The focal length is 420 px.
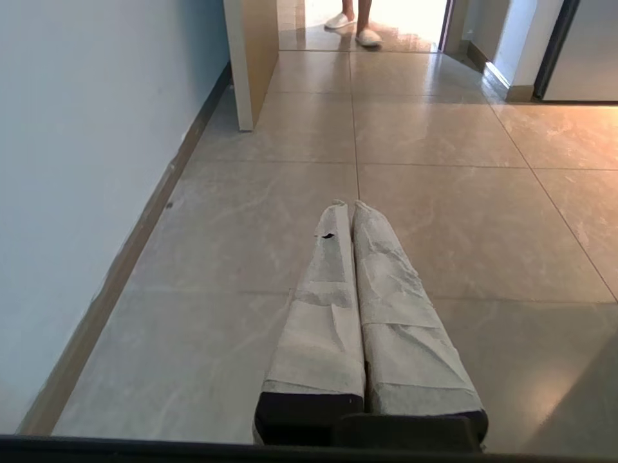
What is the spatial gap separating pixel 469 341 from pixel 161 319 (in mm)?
693

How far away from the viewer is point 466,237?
1.180 metres

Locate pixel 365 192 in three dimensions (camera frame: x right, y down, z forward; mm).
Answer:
(180, -122, 1334)

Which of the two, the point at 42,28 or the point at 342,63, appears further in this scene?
the point at 342,63

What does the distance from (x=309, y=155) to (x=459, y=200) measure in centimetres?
53.9

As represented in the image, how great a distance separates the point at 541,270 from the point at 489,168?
493mm

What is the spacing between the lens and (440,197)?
1321 millimetres

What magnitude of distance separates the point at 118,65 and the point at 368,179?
2.608 ft

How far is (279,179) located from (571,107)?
4.520 ft

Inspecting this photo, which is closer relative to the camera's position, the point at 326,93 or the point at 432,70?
the point at 326,93

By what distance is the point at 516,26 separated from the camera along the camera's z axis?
1.818 m

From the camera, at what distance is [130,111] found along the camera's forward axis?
1.068m

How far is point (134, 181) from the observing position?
1103mm

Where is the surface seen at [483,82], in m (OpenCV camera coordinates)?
(0.855, -0.729, 2.055)

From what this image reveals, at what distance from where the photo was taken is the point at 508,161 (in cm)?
149.3

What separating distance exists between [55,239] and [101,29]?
475 mm

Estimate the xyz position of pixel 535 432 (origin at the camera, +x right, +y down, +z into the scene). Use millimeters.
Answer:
(417, 371, 761)

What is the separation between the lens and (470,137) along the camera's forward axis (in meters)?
1.627

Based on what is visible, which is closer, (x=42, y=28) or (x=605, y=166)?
(x=42, y=28)

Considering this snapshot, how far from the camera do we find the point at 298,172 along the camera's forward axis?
1.432 metres

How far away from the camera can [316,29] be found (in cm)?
275.5

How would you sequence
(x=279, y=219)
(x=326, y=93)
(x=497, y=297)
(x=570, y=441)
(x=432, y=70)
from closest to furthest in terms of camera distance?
(x=570, y=441)
(x=497, y=297)
(x=279, y=219)
(x=326, y=93)
(x=432, y=70)

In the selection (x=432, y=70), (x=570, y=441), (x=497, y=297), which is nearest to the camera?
(x=570, y=441)
